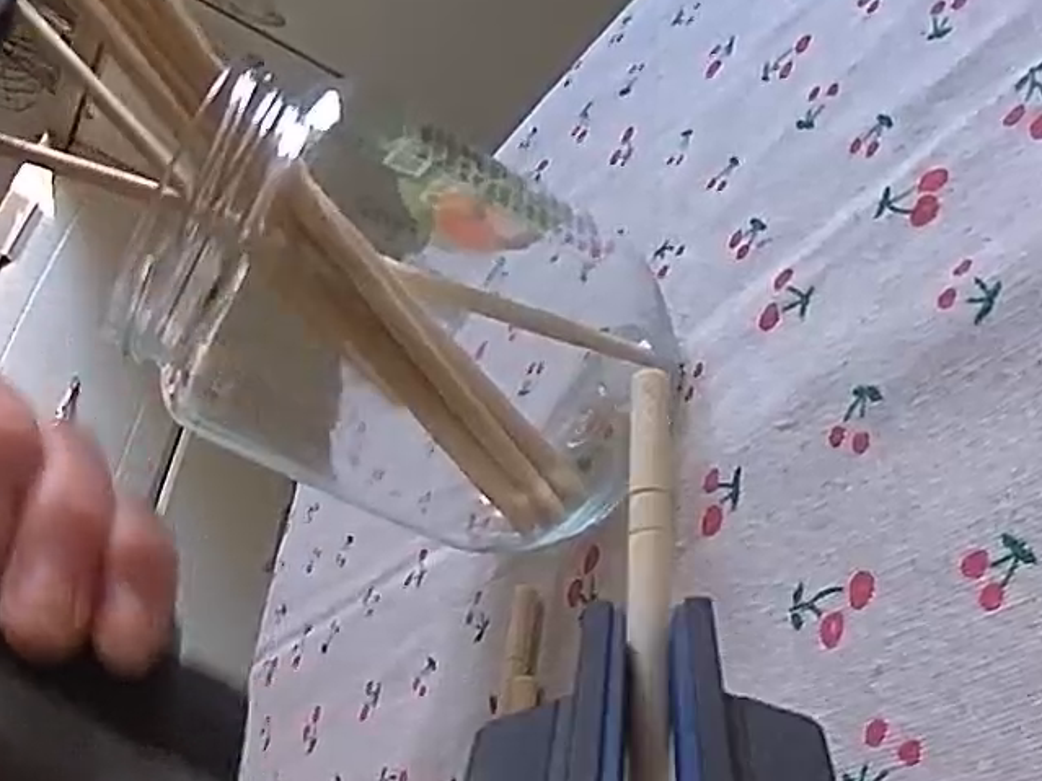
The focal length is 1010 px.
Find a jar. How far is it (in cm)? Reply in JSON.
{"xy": [357, 302], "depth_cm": 19.7}
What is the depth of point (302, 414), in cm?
20.3
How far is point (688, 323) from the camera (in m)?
0.24
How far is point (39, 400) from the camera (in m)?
1.14
